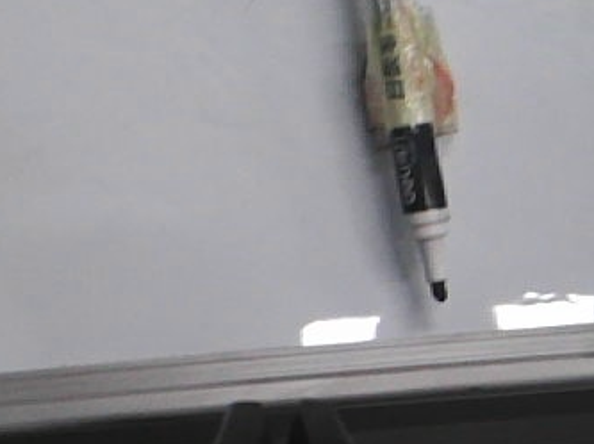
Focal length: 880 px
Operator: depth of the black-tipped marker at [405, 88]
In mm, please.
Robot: 278 millimetres
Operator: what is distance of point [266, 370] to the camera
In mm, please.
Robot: 287 millimetres
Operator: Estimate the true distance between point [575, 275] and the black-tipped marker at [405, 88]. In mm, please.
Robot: 88 millimetres
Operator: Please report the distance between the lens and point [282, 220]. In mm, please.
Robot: 292 millimetres
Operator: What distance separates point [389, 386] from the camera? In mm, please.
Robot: 289 millimetres
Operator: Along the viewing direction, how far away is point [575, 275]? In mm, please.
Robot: 300 millimetres
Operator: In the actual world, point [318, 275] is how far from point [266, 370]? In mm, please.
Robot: 35 millimetres
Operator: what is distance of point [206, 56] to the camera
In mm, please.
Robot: 294 millimetres
